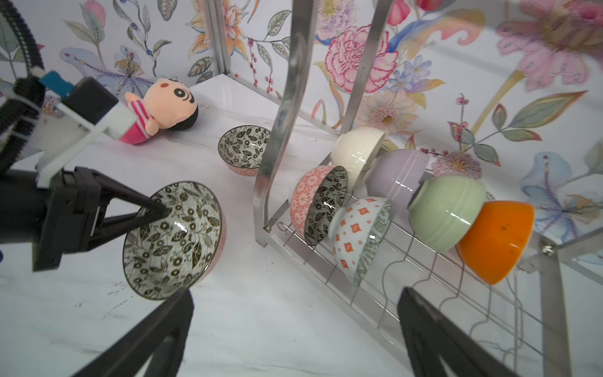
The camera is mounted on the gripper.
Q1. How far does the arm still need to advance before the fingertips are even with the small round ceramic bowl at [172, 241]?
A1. The small round ceramic bowl at [172, 241] is 15.2 centimetres ahead.

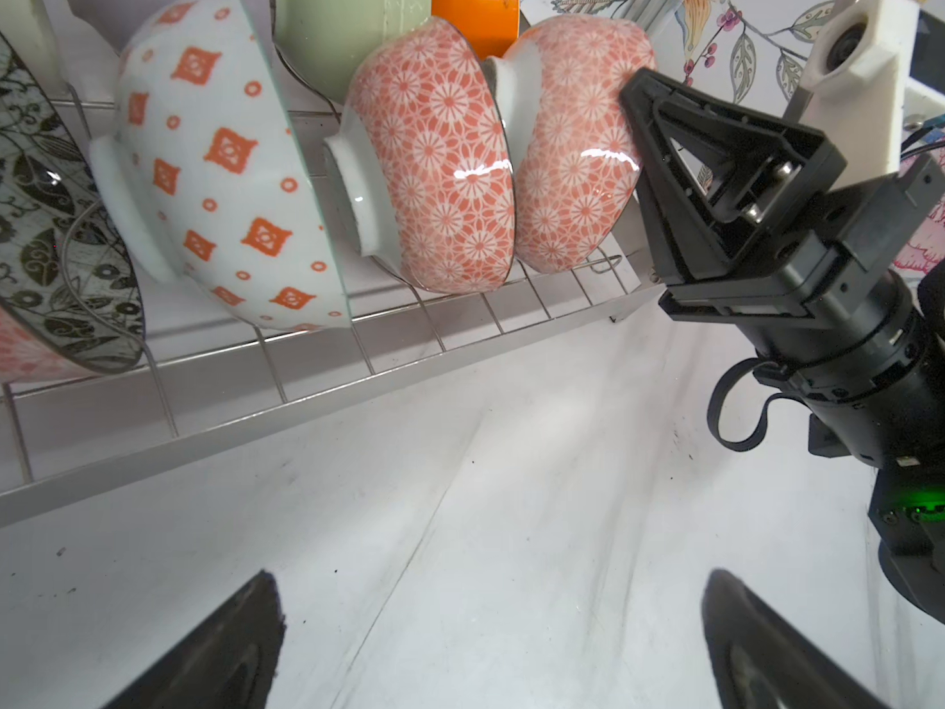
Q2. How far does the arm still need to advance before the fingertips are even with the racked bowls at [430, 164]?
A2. The racked bowls at [430, 164] is 11.4 centimetres ahead.

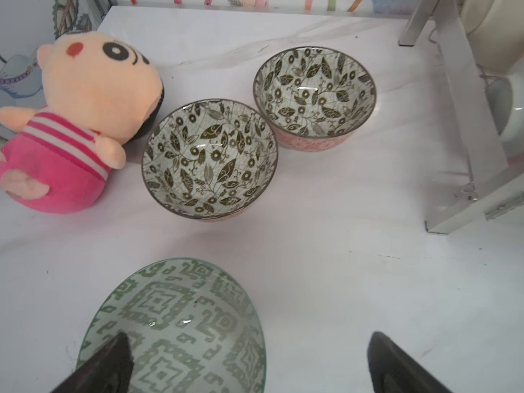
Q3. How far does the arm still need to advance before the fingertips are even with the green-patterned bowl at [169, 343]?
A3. The green-patterned bowl at [169, 343] is 7.4 centimetres ahead.

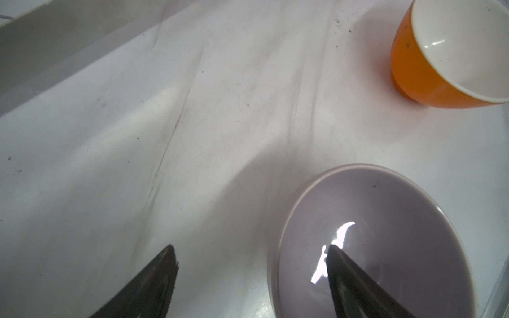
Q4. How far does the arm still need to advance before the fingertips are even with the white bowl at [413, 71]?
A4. The white bowl at [413, 71] is 11.5 centimetres ahead.

